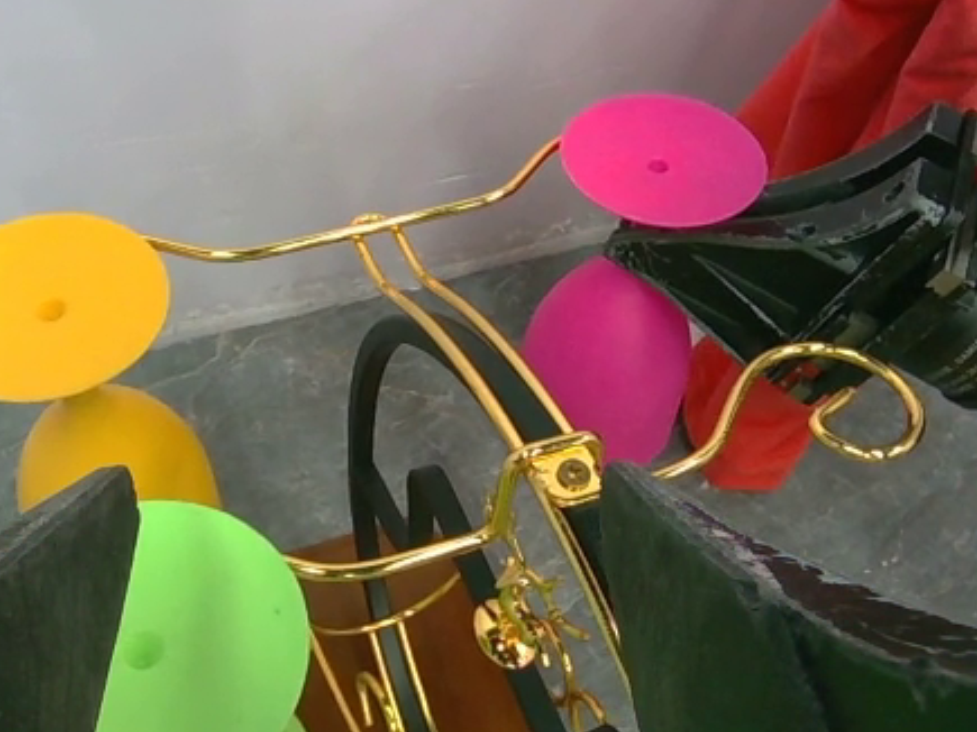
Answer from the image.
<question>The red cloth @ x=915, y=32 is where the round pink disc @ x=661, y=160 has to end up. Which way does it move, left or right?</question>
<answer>right</answer>
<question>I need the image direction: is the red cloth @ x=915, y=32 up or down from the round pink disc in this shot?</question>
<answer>up</answer>
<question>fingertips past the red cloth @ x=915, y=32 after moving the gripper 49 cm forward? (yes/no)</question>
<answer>yes</answer>
